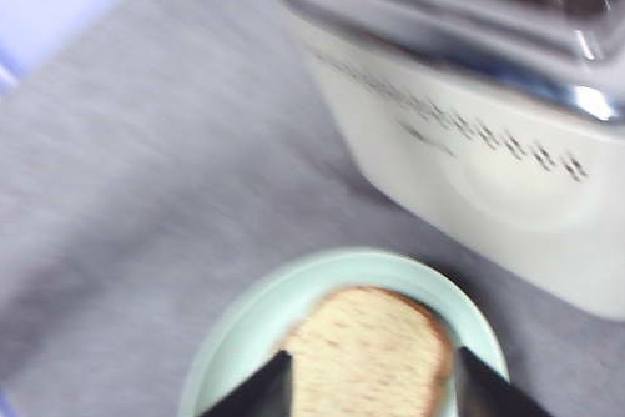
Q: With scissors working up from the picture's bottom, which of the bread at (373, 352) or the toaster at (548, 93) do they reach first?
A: the bread
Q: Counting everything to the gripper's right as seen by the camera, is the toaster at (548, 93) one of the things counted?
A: yes
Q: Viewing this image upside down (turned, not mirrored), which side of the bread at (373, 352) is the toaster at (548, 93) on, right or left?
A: left
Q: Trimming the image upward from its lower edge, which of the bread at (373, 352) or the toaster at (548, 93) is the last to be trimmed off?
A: the toaster
